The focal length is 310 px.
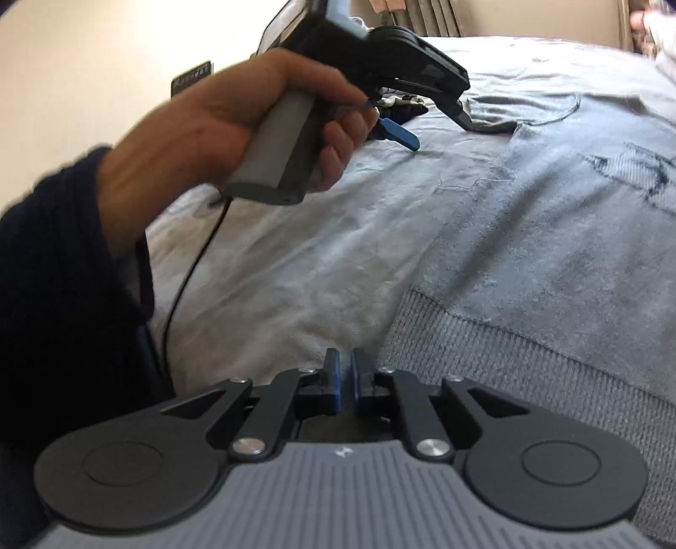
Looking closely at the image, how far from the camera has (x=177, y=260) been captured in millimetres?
301

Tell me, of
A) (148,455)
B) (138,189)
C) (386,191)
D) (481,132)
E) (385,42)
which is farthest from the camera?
(481,132)

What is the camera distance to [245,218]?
12.11 inches

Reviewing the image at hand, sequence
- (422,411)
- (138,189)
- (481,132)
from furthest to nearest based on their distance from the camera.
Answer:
1. (481,132)
2. (138,189)
3. (422,411)

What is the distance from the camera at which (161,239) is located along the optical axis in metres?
0.367

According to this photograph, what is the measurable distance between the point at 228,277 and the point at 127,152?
0.133 meters

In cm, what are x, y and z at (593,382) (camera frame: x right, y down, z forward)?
(10.9, 4.4, 9.9)

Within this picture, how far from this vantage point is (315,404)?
0.092 meters

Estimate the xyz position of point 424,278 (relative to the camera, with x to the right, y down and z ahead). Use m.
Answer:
(0.047, -0.002, 0.175)

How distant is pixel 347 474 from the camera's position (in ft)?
0.167

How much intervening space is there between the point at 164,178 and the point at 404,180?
19.7 cm

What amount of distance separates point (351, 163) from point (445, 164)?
10.6 centimetres

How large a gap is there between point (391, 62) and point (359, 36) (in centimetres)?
3.1

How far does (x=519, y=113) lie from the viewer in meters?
0.315

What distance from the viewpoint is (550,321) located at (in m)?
0.128

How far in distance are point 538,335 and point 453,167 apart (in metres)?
0.182

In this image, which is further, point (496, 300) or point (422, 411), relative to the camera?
point (496, 300)

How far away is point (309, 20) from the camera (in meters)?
0.136

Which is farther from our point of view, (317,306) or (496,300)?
(317,306)

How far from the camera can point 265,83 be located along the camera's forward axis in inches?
5.51

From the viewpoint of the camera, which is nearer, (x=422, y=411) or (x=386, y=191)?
(x=422, y=411)

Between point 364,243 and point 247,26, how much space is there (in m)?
1.973

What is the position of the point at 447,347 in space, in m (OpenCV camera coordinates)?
(0.050, 0.031, 0.140)
